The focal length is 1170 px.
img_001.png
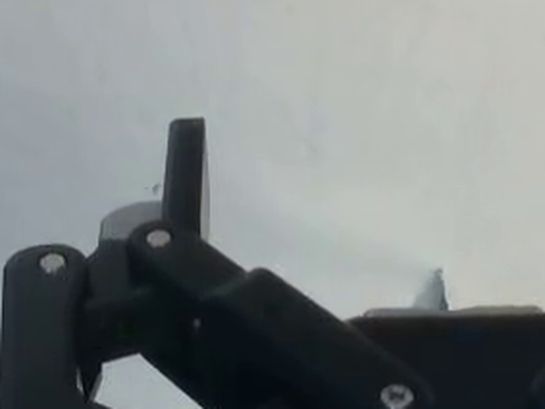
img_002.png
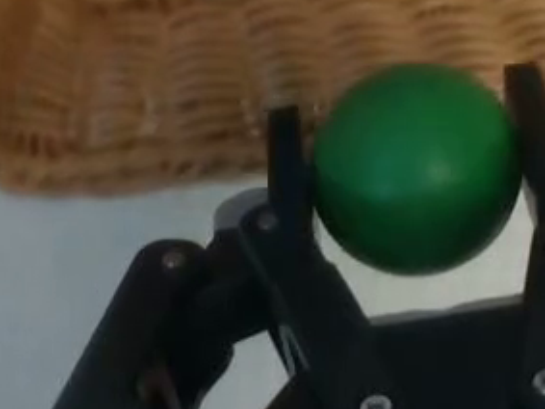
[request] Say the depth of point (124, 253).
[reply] 16.2 in, roughly.
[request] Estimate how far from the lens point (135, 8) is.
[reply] Close to 13.7 in.
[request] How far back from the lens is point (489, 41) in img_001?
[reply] About 21.3 in.
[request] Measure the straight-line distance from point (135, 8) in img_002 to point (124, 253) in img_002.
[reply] Around 3.9 in, point to point.
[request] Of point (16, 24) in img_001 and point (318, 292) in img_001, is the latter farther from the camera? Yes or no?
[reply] Yes.
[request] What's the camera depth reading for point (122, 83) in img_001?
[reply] Close to 21.8 in.
